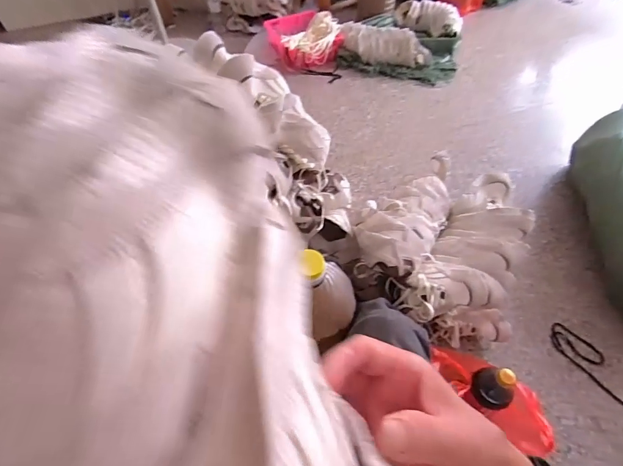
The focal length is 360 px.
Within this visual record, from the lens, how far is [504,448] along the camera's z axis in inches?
8.68

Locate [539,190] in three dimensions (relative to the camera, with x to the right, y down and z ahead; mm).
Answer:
(801, -149, 1279)

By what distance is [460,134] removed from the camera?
145.9 centimetres

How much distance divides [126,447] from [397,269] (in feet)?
2.205

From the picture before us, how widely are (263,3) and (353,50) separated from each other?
560mm

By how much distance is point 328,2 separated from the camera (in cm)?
191.3

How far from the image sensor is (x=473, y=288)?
2.422 ft

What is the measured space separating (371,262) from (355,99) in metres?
1.044

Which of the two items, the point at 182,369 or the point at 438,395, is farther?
the point at 438,395

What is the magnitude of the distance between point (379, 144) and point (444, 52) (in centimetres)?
73.6

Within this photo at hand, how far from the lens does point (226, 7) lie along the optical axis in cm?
183.7

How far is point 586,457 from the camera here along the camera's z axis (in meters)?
0.788

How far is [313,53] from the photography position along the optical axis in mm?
1665

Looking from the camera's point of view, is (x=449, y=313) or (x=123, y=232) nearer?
(x=123, y=232)

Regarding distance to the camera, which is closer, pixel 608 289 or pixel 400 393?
pixel 400 393

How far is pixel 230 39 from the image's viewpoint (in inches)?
77.58

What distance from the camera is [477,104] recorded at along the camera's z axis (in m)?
1.576

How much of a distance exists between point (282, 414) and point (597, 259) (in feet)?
4.162

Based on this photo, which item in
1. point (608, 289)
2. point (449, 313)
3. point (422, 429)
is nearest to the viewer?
point (422, 429)

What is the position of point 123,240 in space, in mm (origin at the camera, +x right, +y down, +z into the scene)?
(-61, 2, 117)

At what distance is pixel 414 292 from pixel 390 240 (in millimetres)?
123

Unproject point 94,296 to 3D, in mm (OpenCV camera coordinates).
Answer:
(-65, 19, 108)

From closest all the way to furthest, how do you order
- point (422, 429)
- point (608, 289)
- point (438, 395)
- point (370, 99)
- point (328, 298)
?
point (422, 429) → point (438, 395) → point (328, 298) → point (608, 289) → point (370, 99)
